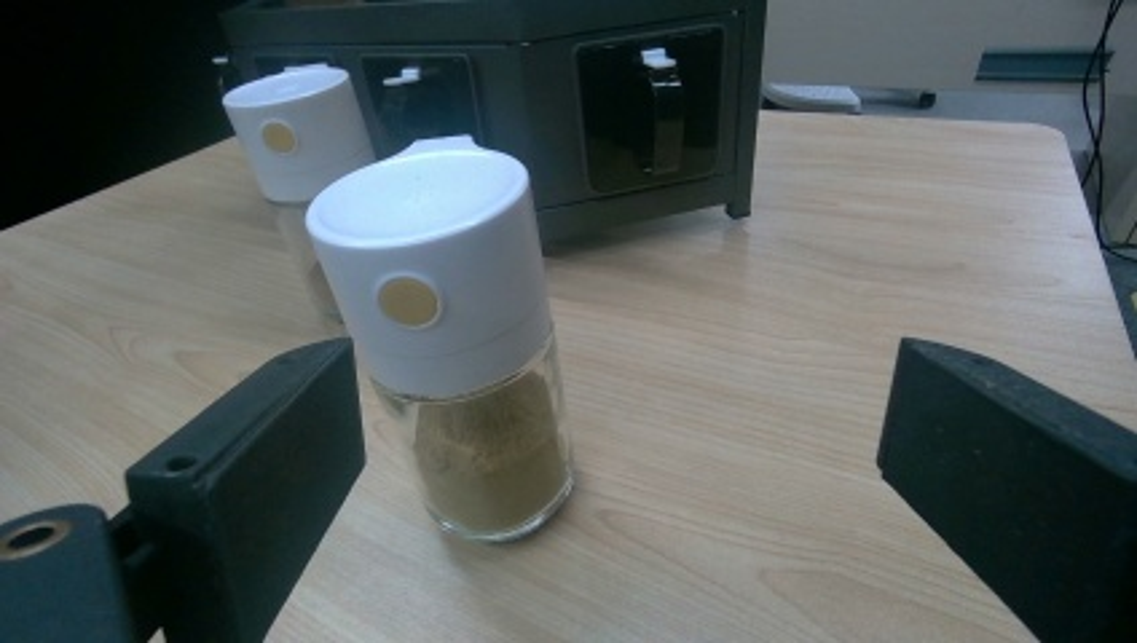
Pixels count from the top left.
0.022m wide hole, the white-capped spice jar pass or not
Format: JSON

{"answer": false}

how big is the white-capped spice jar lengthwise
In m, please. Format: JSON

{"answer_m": 0.132}

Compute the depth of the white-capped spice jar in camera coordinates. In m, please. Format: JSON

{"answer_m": 0.150}

